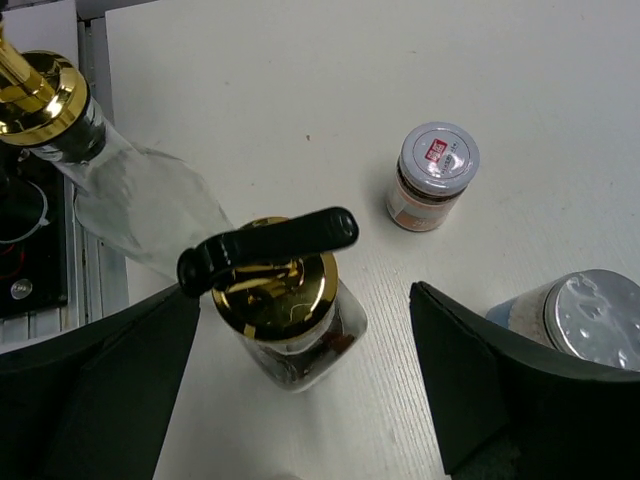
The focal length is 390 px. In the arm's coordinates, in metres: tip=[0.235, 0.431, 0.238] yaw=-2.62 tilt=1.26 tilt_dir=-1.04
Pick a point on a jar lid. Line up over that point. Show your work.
Jar lid: at (272, 302)
Going straight down, the gripper lands at: (303, 289)
Offset right in the image ≈ -0.007 m
Offset up in the image ≈ -0.014 m
Image right, in the arm's axes = (cos(yaw), sin(yaw)) = (cos(-2.62), sin(-2.62)) = (-0.867, -0.498)
Image up, in the arm's axes = (-sin(yaw), cos(yaw)) = (0.498, -0.867)
Move = offset right × image right + offset up × image up = -0.007 × (-0.867, -0.498) + (-0.014) × (0.498, -0.867) = (-0.001, 0.016) m
Goal = tip + move = (0.235, 0.431) + (-0.001, 0.016) = (0.234, 0.447) m
Length of the move = √((-0.001)² + 0.016²) = 0.016 m
Lined up to begin with (within 0.02 m)? 0.016 < 0.02, so yes
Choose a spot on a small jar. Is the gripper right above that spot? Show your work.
Small jar: at (438, 162)
Going straight down, the gripper lands at: (303, 289)
Offset right in the image ≈ 0.096 m
Offset up in the image ≈ 0.134 m
Image right, in the arm's axes = (cos(yaw), sin(yaw)) = (cos(-2.62), sin(-2.62)) = (-0.867, -0.498)
Image up, in the arm's axes = (-sin(yaw), cos(yaw)) = (0.498, -0.867)
Move = offset right × image right + offset up × image up = 0.096 × (-0.867, -0.498) + 0.134 × (0.498, -0.867) = (-0.017, -0.164) m
Goal = tip + move = (0.235, 0.431) + (-0.017, -0.164) = (0.218, 0.267) m
Length of the move = √((-0.017)² + (-0.164)²) = 0.165 m
Lined up (within 0.02 m)? 0.165 ≥ 0.02, so no
